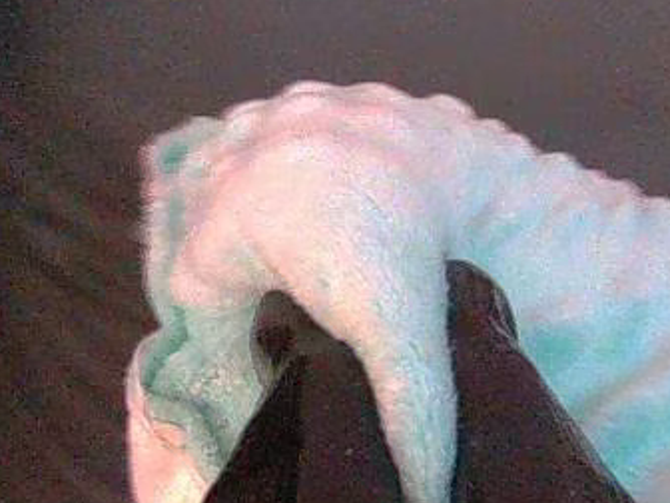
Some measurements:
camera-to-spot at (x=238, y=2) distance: 40.9 centimetres
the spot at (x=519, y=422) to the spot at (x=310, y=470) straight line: 1.8 centimetres
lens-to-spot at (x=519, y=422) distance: 6.7 centimetres
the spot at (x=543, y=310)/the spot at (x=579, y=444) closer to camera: the spot at (x=579, y=444)
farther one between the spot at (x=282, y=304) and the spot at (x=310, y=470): the spot at (x=282, y=304)
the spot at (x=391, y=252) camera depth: 8.3 centimetres
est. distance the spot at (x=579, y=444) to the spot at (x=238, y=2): 37.6 centimetres
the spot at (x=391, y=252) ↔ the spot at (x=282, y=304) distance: 1.7 centimetres
